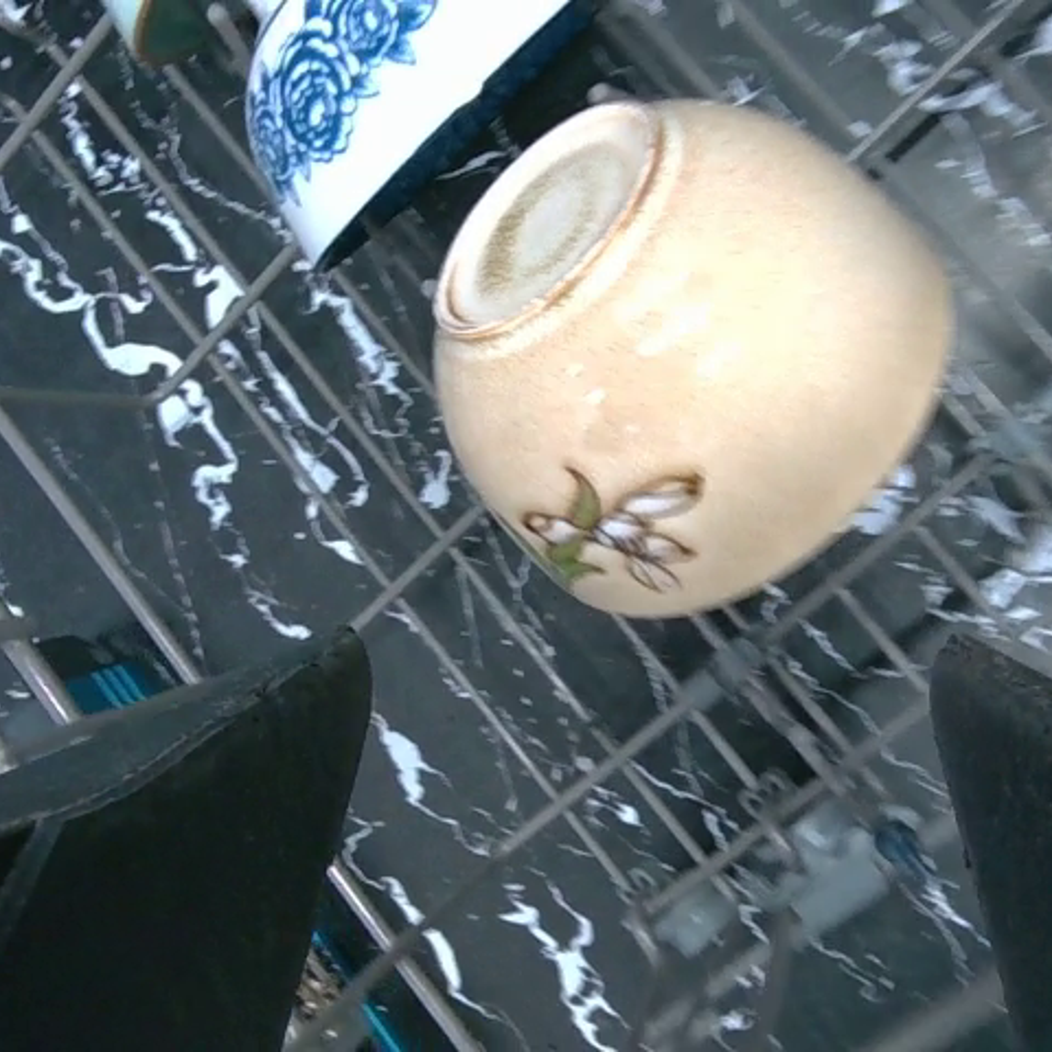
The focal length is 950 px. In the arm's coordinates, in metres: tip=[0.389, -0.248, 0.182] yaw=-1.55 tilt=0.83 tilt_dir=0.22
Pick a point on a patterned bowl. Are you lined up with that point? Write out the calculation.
Patterned bowl: pixel (353, 88)
Going straight down, the gripper lands at: (693, 609)
Gap right in the picture ≈ -0.072 m
Gap up in the picture ≈ 0.107 m
Picture right, in the arm's axes = (cos(yaw), sin(yaw)) = (cos(-1.55), sin(-1.55)) = (0.021, -1.000)
Picture up, in the arm's axes = (-sin(yaw), cos(yaw)) = (1.000, 0.021)
Move = gap right * picture right + gap up * picture up = -0.072 * (0.021, -1.000) + 0.107 * (1.000, 0.021) = (0.105, 0.074) m
New position = tip + move = (0.389, -0.248) + (0.105, 0.074) = (0.494, -0.174) m
Length of the move = sqrt(0.105^2 + 0.074^2) = 0.128 m
Lined up (within 0.02 m)? 0.128 >= 0.02, so no
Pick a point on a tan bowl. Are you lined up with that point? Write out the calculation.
Tan bowl: pixel (693, 362)
Going straight down, the gripper lands at: (693, 609)
Gap right in the picture ≈ 0.003 m
Gap up in the picture ≈ 0.047 m
Picture right, in the arm's axes = (cos(yaw), sin(yaw)) = (cos(-1.55), sin(-1.55)) = (0.021, -1.000)
Picture up, in the arm's axes = (-sin(yaw), cos(yaw)) = (1.000, 0.021)
Move = gap right * picture right + gap up * picture up = 0.003 * (0.021, -1.000) + 0.047 * (1.000, 0.021) = (0.047, -0.002) m
New position = tip + move = (0.389, -0.248) + (0.047, -0.002) = (0.436, -0.250) m
Length of the move = sqrt(0.047^2 + (-0.002)^2) = 0.047 m
Lined up (within 0.02 m)? 0.047 >= 0.02, so no
